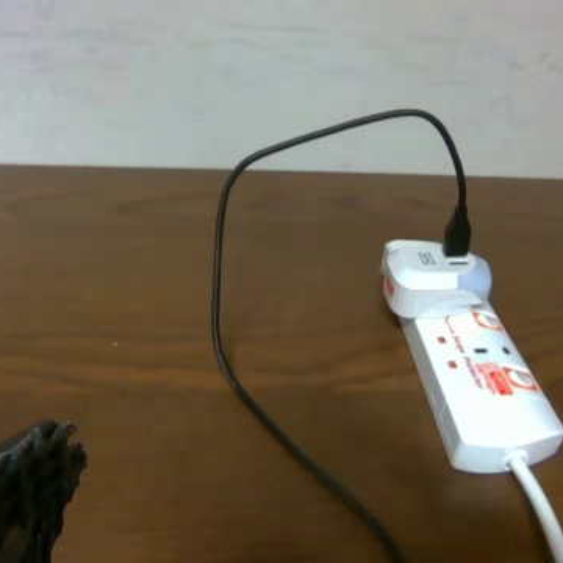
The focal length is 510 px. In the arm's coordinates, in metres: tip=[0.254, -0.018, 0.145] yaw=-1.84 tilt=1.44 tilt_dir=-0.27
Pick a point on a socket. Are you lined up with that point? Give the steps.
Socket: at (482, 376)
Going straight down, the gripper lands: below the image
Offset right in the image ≈ 0.103 m
Offset up in the image ≈ 0.163 m
Image right, in the arm's axes = (cos(yaw), sin(yaw)) = (cos(-1.84), sin(-1.84)) = (-0.266, -0.964)
Image up, in the arm's axes = (-sin(yaw), cos(yaw)) = (0.964, -0.266)
Move = offset right · image right + offset up · image up = 0.103 · (-0.266, -0.964) + 0.163 · (0.964, -0.266) = (0.130, -0.143) m
New position = tip + move = (0.254, -0.018) + (0.130, -0.143) = (0.384, -0.161) m
Length of the move = √(0.130² + (-0.143)²) = 0.193 m
Lined up (within 0.02 m)? 0.193 ≥ 0.02, so no
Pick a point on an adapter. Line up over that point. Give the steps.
Adapter: at (430, 279)
Going straight down, the gripper lands: below the image
Offset right in the image ≈ 0.080 m
Offset up in the image ≈ 0.226 m
Image right, in the arm's axes = (cos(yaw), sin(yaw)) = (cos(-1.84), sin(-1.84)) = (-0.266, -0.964)
Image up, in the arm's axes = (-sin(yaw), cos(yaw)) = (0.964, -0.266)
Move = offset right · image right + offset up · image up = 0.080 · (-0.266, -0.964) + 0.226 · (0.964, -0.266) = (0.197, -0.137) m
New position = tip + move = (0.254, -0.018) + (0.197, -0.137) = (0.451, -0.155) m
Length of the move = √(0.197² + (-0.137)²) = 0.240 m
Lined up to begin with (within 0.02 m)? 0.240 ≥ 0.02, so no
